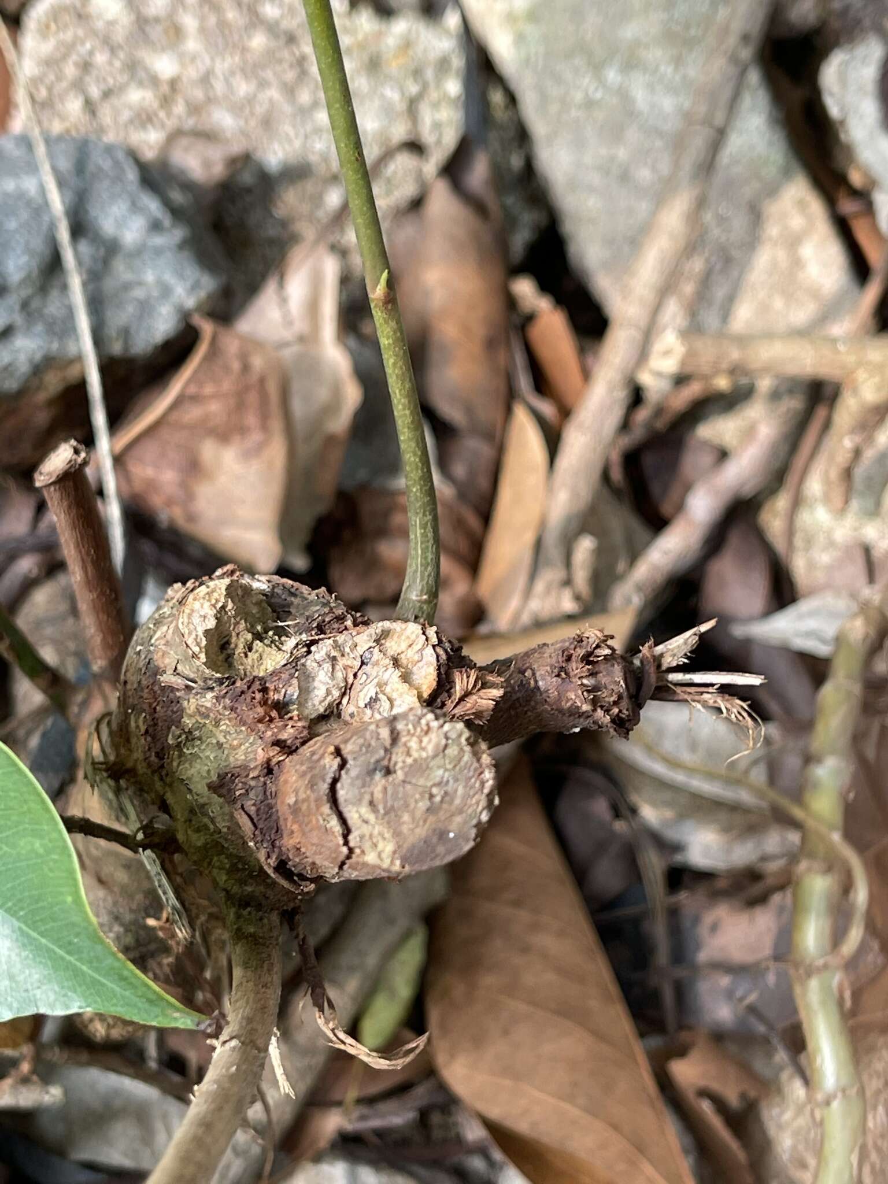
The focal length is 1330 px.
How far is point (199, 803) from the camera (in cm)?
14.8
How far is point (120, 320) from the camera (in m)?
0.242
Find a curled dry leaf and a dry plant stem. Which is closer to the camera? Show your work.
Curled dry leaf: at (458, 318), depth ≈ 26.8 cm
Dry plant stem: at (87, 557), depth ≈ 17.0 cm
Comparison: 17.0 < 26.8
Closer to the camera: dry plant stem
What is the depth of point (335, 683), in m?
0.141
